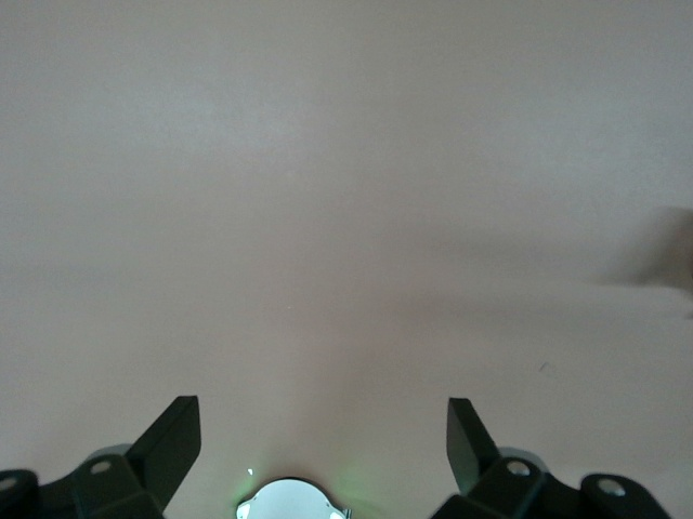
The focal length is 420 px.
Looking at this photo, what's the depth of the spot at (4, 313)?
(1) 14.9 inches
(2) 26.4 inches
2
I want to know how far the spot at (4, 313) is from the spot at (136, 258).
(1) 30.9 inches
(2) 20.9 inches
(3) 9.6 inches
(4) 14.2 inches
3
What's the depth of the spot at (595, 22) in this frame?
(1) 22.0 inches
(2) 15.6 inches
1
